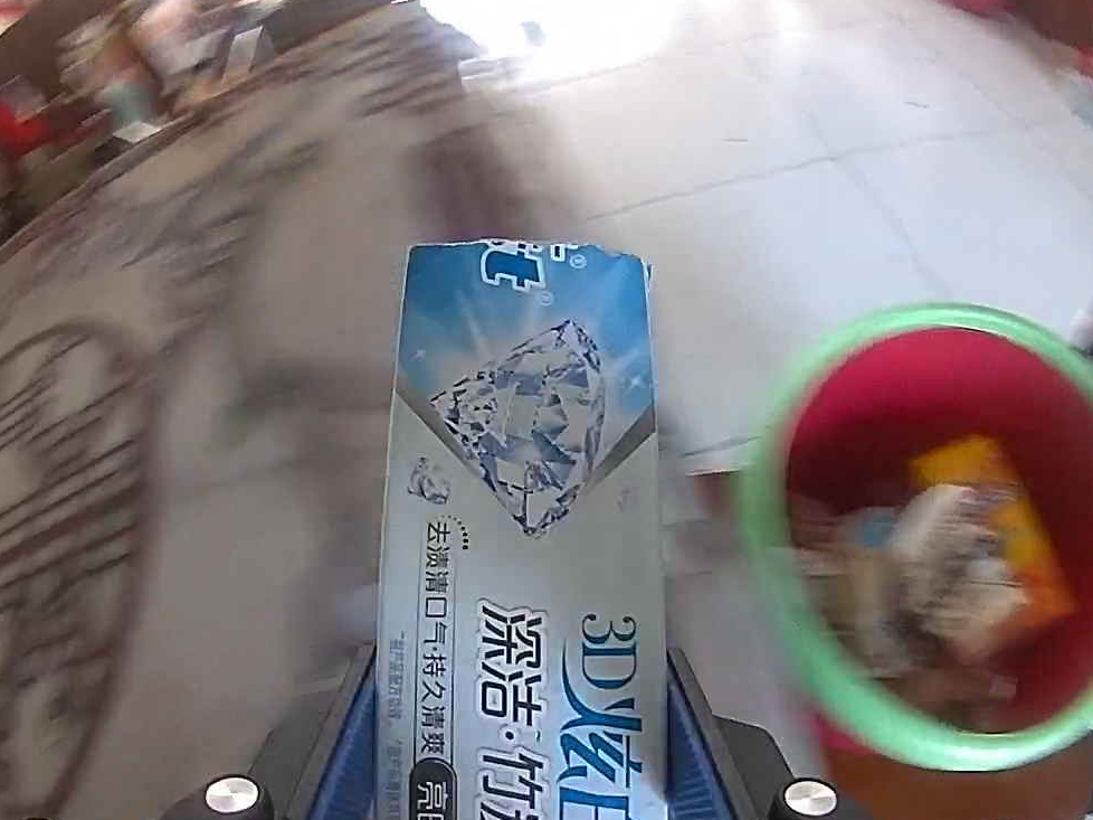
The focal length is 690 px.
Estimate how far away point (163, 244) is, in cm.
43.4
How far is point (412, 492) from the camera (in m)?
0.11
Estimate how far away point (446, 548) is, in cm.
11.1
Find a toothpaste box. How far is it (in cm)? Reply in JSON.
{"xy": [528, 640], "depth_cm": 10.7}
